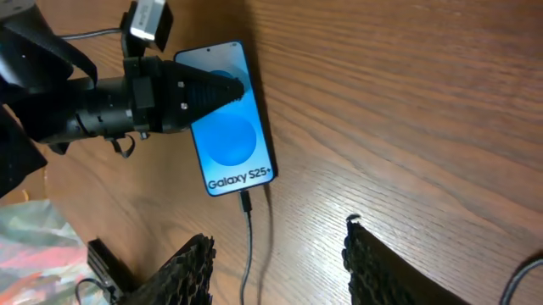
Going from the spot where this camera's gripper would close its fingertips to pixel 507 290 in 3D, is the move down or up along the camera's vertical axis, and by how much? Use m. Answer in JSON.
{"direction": "down", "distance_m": 0.063}

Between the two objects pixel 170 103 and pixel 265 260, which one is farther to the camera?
pixel 265 260

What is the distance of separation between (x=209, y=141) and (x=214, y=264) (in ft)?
0.639

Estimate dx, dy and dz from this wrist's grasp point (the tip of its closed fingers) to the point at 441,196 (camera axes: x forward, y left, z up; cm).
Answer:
(11.5, -13.2, 0.0)

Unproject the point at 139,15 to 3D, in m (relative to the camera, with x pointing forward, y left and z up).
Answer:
(0.234, 0.111, 0.116)

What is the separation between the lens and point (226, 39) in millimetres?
326

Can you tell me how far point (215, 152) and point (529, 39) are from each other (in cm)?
25.9

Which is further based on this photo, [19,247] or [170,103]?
[19,247]

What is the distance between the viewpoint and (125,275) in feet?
1.790

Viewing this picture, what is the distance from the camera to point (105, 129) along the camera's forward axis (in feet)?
0.797

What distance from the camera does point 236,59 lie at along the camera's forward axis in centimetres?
29.3

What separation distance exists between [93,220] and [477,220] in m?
0.707

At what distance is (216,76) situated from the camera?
0.260m

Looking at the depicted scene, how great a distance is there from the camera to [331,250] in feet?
0.891

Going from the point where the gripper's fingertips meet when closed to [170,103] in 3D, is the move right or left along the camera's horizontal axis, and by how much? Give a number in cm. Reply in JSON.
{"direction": "left", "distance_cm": 8.6}

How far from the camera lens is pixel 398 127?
0.732ft

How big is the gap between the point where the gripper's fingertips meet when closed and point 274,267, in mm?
245

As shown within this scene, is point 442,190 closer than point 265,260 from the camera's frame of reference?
Yes

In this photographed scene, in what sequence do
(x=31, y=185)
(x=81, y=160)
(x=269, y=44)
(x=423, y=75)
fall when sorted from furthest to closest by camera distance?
(x=31, y=185), (x=81, y=160), (x=269, y=44), (x=423, y=75)

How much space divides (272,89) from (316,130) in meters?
0.067

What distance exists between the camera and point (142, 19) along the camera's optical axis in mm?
235

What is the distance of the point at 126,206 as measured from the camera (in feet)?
1.715

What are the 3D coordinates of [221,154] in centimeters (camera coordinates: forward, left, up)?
(29.0, 5.0, -0.3)

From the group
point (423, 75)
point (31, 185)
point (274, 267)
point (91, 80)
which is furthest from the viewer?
point (31, 185)

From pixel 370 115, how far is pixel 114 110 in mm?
220

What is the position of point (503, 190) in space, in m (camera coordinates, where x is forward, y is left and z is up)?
(0.187, -0.161, -0.027)

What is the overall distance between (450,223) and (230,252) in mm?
256
